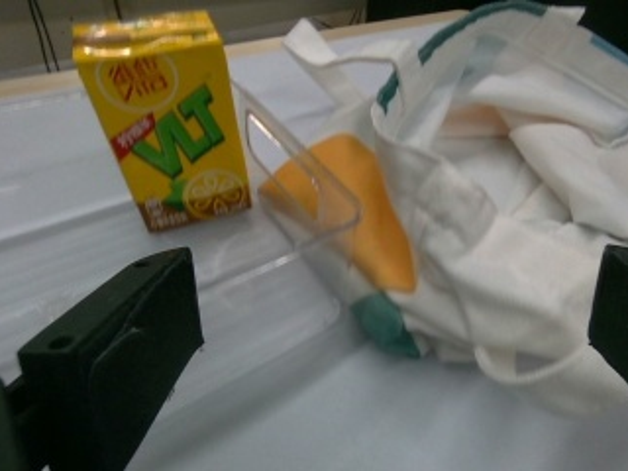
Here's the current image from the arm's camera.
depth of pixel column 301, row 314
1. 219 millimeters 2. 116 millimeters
1
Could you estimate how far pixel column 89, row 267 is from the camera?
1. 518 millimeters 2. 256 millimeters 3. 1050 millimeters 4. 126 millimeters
2
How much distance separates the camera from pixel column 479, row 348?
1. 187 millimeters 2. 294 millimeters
1
